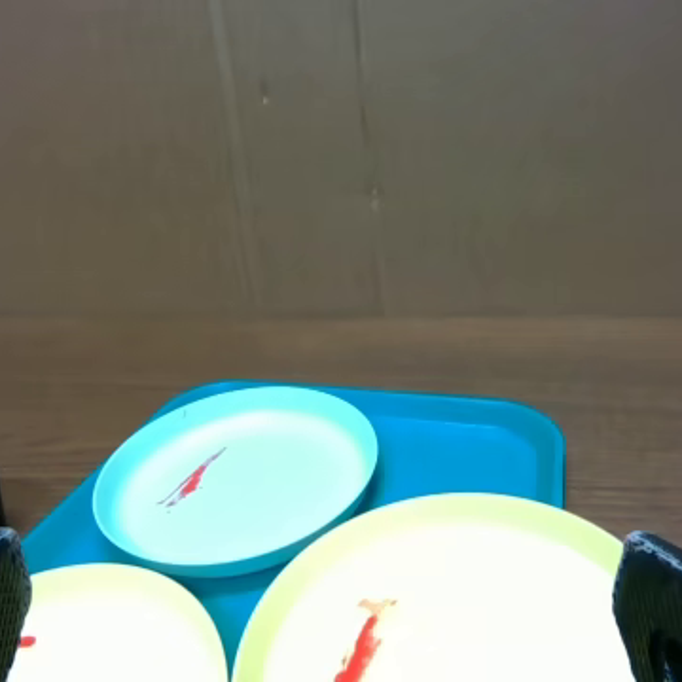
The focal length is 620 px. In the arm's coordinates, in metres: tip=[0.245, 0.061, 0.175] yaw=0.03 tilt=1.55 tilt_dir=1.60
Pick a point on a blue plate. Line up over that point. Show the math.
Blue plate: at (237, 476)
Where the gripper would land: below the image
Offset right in the image ≈ -0.080 m
Offset up in the image ≈ 0.267 m
Image right, in the arm's axes = (cos(yaw), sin(yaw)) = (cos(0.03), sin(0.03)) = (1.000, 0.030)
Image up, in the arm's axes = (-sin(yaw), cos(yaw)) = (-0.030, 1.000)
Move = offset right × image right + offset up × image up = -0.080 × (1.000, 0.030) + 0.267 × (-0.030, 1.000) = (-0.088, 0.265) m
Target = tip + move = (0.245, 0.061) + (-0.088, 0.265) = (0.157, 0.326) m
Distance to move = √((-0.088)² + 0.265²) = 0.279 m
Lined up to begin with (within 0.02 m)? 0.279 ≥ 0.02, so no
